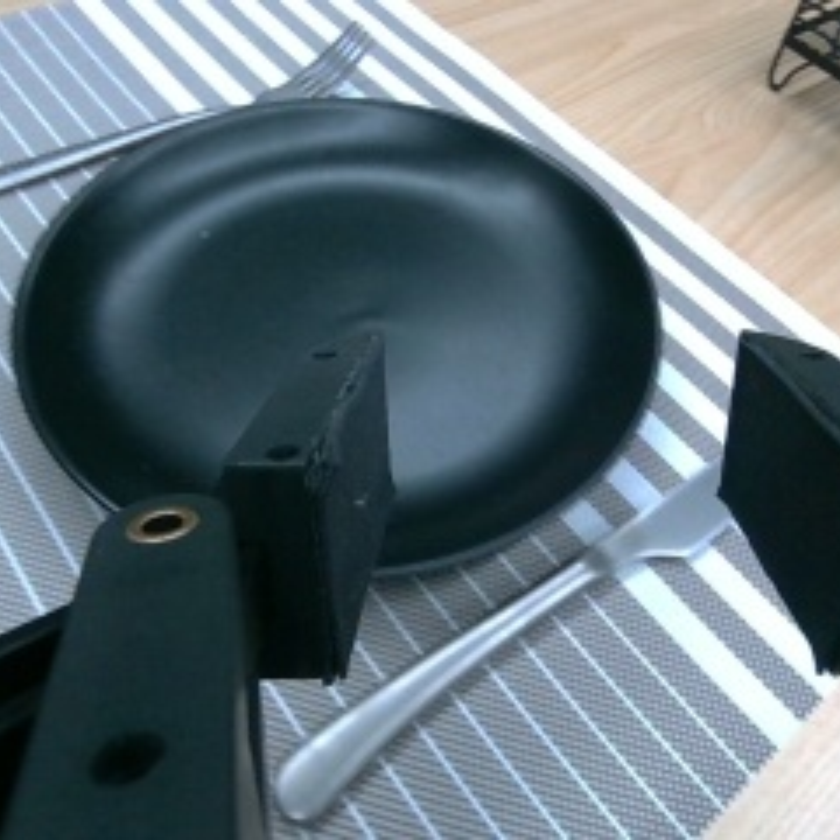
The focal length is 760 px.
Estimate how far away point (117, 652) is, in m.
0.057
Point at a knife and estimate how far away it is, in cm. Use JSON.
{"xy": [680, 523], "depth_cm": 25.0}
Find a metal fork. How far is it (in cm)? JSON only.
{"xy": [316, 78], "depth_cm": 36.7}
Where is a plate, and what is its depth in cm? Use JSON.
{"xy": [316, 222], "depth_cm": 30.0}
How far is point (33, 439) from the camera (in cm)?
24.2
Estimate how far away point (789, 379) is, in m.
0.094
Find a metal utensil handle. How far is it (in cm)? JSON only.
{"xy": [316, 775], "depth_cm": 19.4}
